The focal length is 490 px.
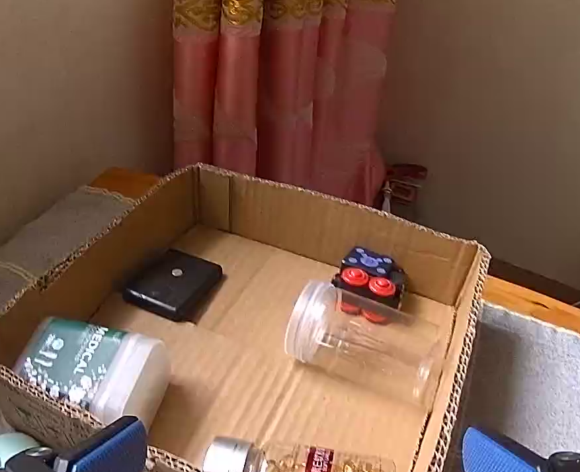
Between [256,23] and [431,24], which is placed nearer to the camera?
[256,23]

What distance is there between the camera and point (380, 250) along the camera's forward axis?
38.8cm

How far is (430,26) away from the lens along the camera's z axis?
1.061m

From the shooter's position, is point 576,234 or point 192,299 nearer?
point 192,299

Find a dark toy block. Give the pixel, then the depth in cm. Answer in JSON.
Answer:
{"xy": [370, 279], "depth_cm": 36.0}

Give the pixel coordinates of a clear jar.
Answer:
(363, 343)

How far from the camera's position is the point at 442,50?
107.7cm

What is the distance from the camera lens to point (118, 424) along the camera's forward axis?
0.380ft

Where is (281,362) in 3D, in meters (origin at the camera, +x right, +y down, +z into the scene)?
(-0.006, 0.083, 0.318)

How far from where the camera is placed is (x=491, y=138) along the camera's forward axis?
1135 mm

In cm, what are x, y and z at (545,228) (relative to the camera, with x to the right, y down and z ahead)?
(67.5, -3.8, 118.4)

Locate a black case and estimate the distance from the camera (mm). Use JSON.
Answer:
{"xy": [173, 286], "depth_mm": 358}

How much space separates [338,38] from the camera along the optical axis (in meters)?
0.760

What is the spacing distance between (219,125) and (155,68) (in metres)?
0.125

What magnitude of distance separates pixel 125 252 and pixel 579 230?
1179mm

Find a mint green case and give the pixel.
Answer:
[6, 444]

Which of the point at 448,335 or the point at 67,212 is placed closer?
the point at 448,335

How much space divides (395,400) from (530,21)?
1.012 m

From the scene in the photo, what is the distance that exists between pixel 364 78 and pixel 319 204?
58.6 centimetres

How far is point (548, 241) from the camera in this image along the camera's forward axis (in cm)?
119.7

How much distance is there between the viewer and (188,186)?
0.417 meters
